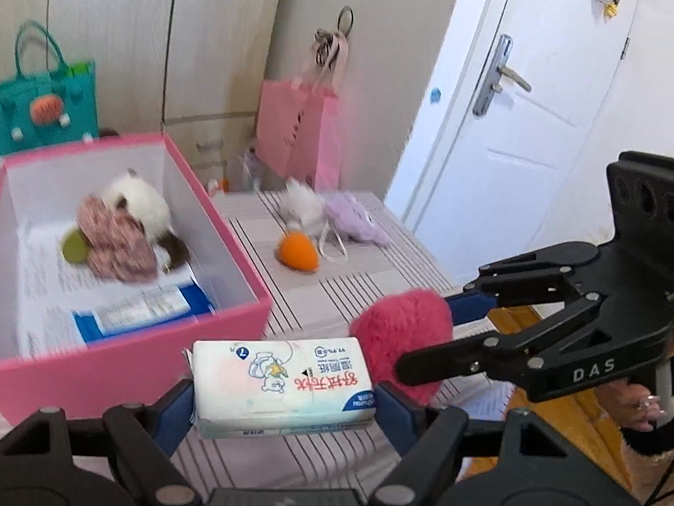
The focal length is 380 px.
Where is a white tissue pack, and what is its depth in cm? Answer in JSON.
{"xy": [252, 387], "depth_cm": 15.2}
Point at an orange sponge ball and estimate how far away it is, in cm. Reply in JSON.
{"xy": [297, 250], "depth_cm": 43.2}
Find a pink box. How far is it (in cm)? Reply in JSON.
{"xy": [40, 186], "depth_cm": 35.8}
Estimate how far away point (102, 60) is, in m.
0.79
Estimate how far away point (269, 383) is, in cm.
15.4
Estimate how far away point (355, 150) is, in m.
0.88
